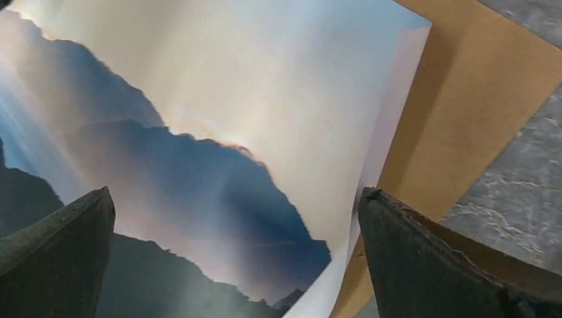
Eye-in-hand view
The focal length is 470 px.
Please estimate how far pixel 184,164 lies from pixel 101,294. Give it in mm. roughly 74 mm
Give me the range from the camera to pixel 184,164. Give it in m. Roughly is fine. That's 0.21 m.
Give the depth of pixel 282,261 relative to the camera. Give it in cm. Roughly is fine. I'd say 20 cm.
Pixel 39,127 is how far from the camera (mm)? About 236 mm.
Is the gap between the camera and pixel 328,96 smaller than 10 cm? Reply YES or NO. NO.
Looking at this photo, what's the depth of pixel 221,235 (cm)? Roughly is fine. It's roughly 20 cm from the lens.
